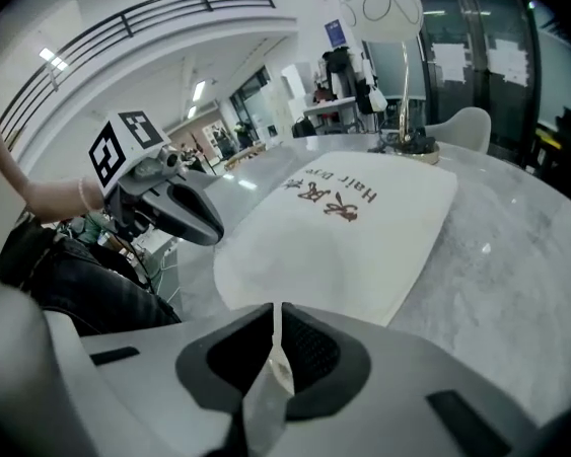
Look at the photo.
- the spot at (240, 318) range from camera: 82 mm
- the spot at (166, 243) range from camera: 2022 mm
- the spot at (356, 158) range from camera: 187 mm
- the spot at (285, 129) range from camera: 3313 mm
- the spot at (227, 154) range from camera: 4432 mm
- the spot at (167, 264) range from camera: 1616 mm
